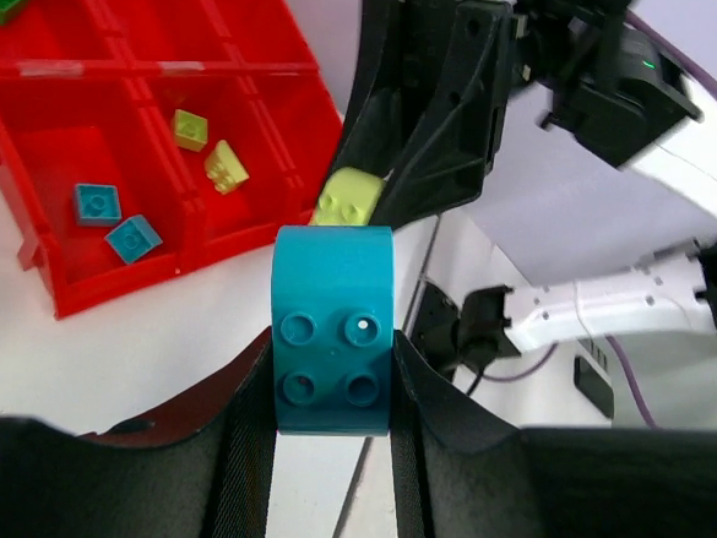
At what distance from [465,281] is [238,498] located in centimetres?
72.3

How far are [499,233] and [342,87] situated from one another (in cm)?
36.9

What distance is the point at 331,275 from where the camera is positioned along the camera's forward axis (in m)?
0.12

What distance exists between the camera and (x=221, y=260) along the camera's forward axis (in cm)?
47.4

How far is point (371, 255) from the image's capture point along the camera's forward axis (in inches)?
4.81

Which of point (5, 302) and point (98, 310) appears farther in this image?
point (98, 310)

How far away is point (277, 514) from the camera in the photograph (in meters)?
0.44

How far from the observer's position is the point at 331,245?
0.12 meters

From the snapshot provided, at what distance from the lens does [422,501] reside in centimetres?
7.5

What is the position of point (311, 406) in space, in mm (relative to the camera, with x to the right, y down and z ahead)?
(-12, 36, 125)

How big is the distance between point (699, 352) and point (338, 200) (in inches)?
44.29

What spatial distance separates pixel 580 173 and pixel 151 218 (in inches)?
23.63

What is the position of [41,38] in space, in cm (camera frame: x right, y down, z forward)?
(-29.6, -21.5, 44.4)

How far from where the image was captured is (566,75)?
11.21 inches

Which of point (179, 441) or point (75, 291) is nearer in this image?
point (179, 441)

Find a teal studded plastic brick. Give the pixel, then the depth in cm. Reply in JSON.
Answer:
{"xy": [333, 337], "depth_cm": 12.1}

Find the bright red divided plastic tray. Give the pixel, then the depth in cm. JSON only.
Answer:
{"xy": [150, 277], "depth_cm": 41.3}

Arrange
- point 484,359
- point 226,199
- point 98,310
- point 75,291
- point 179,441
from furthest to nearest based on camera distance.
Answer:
point 484,359
point 226,199
point 98,310
point 75,291
point 179,441

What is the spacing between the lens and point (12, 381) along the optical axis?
13.71 inches
